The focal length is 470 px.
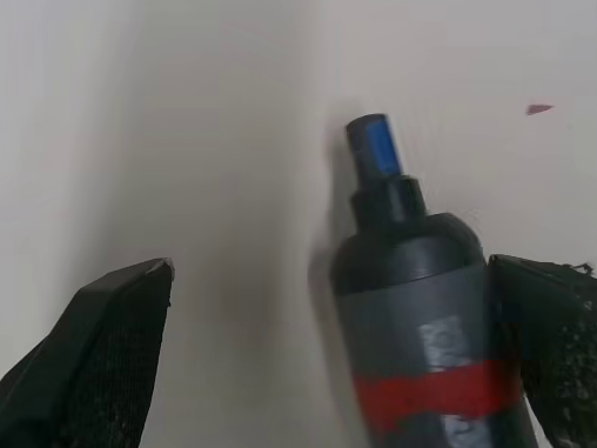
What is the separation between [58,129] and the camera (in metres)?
0.127

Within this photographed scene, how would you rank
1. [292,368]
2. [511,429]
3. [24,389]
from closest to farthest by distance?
[24,389] → [511,429] → [292,368]

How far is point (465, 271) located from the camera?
95mm

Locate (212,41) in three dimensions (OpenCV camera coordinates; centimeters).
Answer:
(-2.4, -5.1, 13.0)

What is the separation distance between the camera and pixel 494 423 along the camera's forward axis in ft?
0.289

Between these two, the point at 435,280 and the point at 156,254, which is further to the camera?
the point at 156,254

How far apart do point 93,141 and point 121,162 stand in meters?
0.010

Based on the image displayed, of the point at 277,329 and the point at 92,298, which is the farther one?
the point at 277,329

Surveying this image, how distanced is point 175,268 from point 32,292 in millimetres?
39

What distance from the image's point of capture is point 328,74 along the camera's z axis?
0.129 meters

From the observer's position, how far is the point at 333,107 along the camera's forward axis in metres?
0.128

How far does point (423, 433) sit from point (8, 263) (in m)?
0.112

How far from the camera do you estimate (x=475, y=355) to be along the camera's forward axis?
0.090 metres

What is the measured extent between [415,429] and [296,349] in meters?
0.037

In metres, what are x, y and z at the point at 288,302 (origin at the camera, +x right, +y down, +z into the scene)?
(-0.003, 0.021, 0.121)

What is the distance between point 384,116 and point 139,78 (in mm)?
69

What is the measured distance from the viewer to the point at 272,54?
0.425ft

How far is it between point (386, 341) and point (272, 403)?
0.118 feet

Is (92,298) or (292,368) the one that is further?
(292,368)

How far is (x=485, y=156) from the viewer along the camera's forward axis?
12.5cm

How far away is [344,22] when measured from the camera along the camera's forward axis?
13.1 centimetres

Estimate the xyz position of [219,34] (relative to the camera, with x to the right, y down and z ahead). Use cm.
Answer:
(-2.2, -5.3, 13.0)

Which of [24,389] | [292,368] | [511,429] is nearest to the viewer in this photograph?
[24,389]
